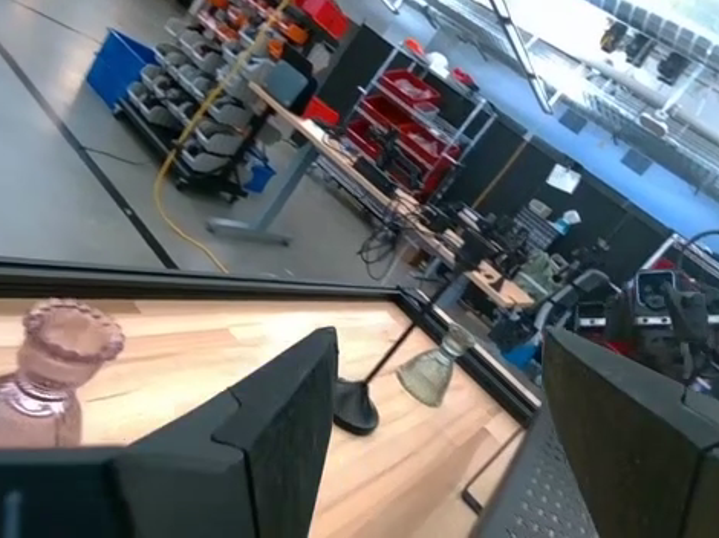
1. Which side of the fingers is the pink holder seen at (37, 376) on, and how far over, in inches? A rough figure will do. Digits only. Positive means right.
-6
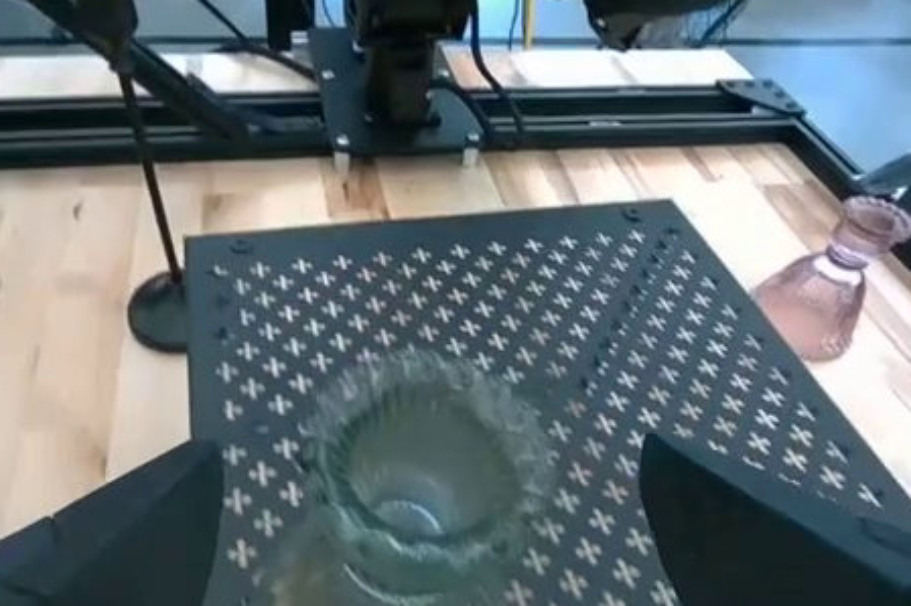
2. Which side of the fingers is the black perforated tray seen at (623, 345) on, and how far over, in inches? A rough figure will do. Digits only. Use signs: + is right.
+3
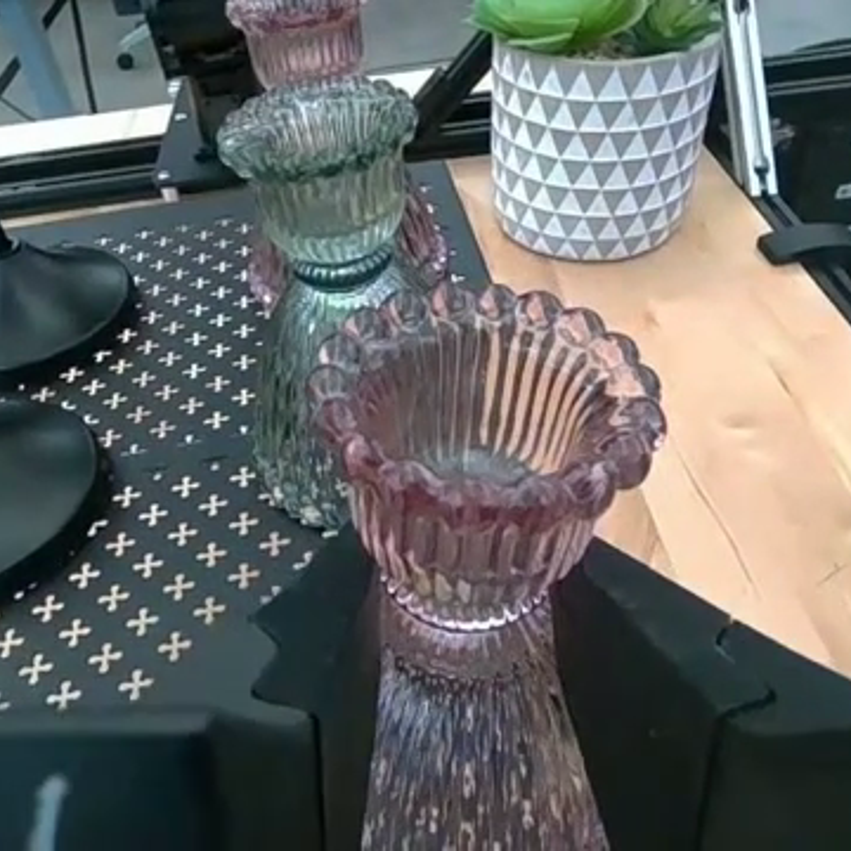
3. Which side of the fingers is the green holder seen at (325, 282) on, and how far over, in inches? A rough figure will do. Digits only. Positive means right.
-1
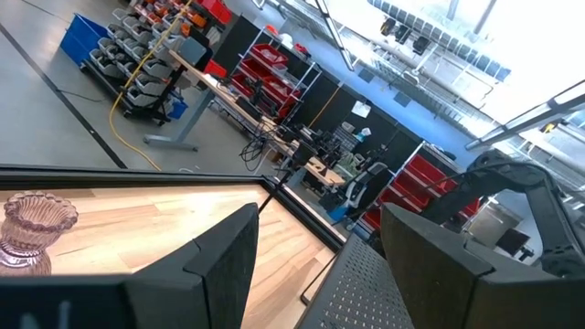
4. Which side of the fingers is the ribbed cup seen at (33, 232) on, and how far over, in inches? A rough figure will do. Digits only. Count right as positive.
-7
